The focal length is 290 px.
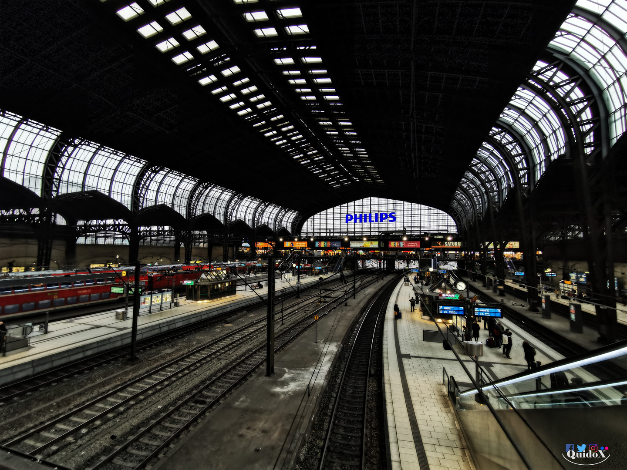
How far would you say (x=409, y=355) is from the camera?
15.3 metres

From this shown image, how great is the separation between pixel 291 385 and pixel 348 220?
224 feet

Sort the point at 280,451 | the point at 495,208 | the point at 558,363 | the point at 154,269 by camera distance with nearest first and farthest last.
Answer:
the point at 558,363
the point at 280,451
the point at 154,269
the point at 495,208

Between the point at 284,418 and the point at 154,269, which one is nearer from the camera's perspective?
the point at 284,418

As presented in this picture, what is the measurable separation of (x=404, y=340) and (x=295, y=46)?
70.4 ft

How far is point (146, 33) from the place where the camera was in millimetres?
20438

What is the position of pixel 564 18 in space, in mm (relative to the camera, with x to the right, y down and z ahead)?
(10276, -8867, 11688)

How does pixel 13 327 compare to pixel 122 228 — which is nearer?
pixel 13 327

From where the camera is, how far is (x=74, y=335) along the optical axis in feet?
51.6

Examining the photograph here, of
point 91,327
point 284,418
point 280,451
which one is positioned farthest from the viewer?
point 91,327

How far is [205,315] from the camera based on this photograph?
22641mm

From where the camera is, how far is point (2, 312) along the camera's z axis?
1756cm

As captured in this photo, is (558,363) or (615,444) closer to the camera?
(615,444)

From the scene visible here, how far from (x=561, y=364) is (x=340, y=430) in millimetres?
7371

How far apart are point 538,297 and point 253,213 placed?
6129 centimetres

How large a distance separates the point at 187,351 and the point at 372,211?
67686mm

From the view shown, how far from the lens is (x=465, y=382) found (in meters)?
11.5

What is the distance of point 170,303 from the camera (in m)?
23.6

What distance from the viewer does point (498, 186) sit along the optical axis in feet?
115

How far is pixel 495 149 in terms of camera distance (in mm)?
30312

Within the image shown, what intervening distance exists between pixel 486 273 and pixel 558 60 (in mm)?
31417

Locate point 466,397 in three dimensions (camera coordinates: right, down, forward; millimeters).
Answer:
(4389, 4664, 8188)
